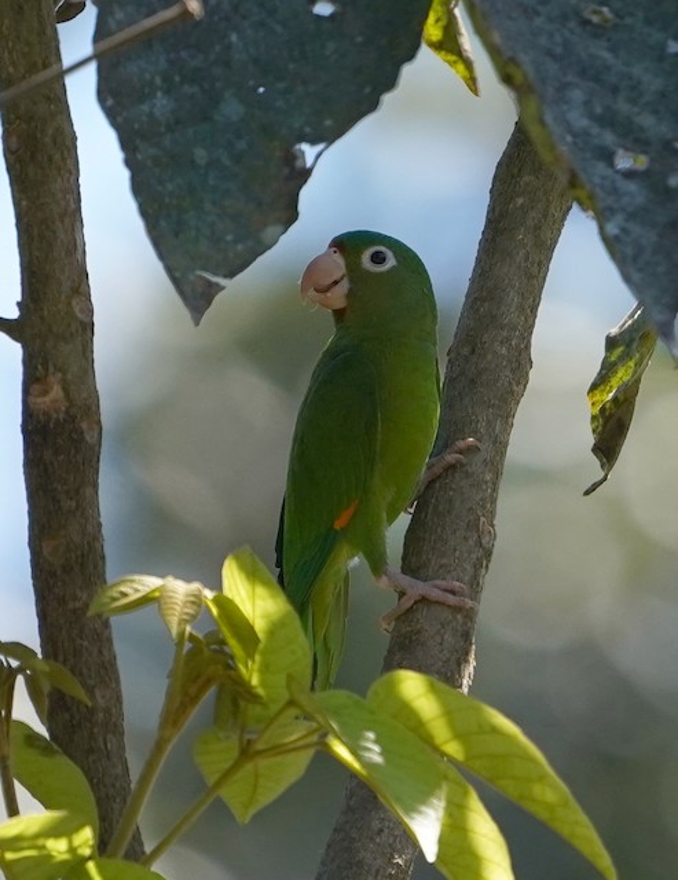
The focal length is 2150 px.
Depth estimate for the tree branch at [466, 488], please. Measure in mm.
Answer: 759 millimetres
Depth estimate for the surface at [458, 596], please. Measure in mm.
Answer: 721 millimetres
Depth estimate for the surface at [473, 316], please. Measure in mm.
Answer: 777 millimetres
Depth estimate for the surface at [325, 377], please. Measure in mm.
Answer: 1053 millimetres
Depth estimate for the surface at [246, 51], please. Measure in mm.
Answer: 524 millimetres
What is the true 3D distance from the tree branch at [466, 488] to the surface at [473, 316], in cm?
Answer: 6.5 centimetres
